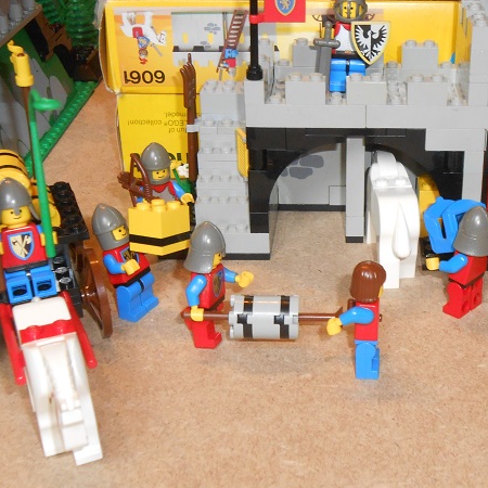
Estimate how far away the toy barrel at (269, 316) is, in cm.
33.1
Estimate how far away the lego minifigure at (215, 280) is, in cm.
34.5
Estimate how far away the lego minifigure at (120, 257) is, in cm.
36.3
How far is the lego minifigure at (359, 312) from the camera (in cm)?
33.1
